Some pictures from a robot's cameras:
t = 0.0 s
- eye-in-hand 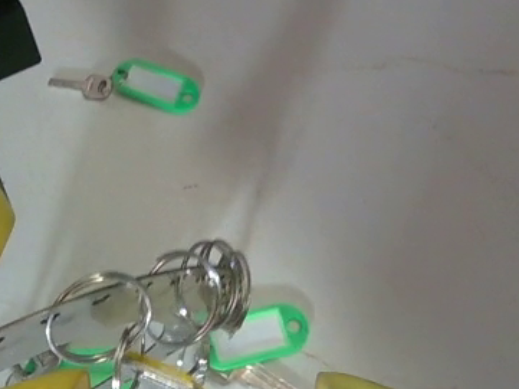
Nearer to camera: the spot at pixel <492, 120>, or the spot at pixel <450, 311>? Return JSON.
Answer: {"answer": "spot at pixel <450, 311>"}
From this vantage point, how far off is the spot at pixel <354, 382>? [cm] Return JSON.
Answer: {"answer_cm": 8.8}
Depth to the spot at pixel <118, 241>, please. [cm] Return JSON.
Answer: {"answer_cm": 26.3}
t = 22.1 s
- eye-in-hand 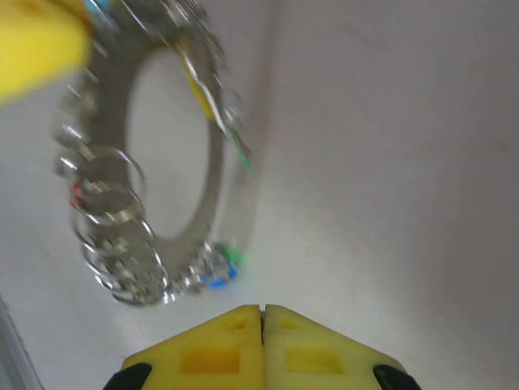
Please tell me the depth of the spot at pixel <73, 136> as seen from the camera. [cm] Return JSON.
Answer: {"answer_cm": 11.3}
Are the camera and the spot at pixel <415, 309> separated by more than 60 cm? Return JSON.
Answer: {"answer": false}
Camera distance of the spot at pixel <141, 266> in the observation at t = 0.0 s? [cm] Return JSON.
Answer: {"answer_cm": 25.9}
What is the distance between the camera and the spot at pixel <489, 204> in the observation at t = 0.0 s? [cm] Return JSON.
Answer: {"answer_cm": 27.6}
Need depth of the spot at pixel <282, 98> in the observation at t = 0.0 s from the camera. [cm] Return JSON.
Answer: {"answer_cm": 29.8}
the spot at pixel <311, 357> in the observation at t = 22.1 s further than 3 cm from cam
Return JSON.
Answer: {"answer": true}
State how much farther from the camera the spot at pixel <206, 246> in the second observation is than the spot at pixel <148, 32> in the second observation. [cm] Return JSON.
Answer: {"answer_cm": 16.9}
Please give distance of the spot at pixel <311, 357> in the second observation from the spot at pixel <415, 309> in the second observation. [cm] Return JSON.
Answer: {"answer_cm": 21.3}
